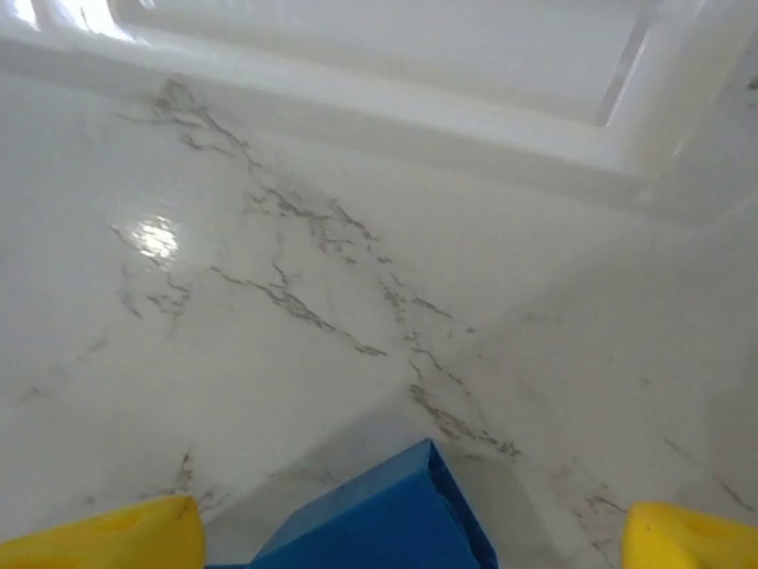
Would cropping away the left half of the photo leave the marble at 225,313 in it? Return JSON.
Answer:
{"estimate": "no"}
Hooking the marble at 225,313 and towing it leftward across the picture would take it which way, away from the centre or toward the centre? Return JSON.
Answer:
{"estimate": "away from the centre"}
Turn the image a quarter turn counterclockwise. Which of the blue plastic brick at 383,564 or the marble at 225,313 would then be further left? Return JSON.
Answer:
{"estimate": "the marble"}
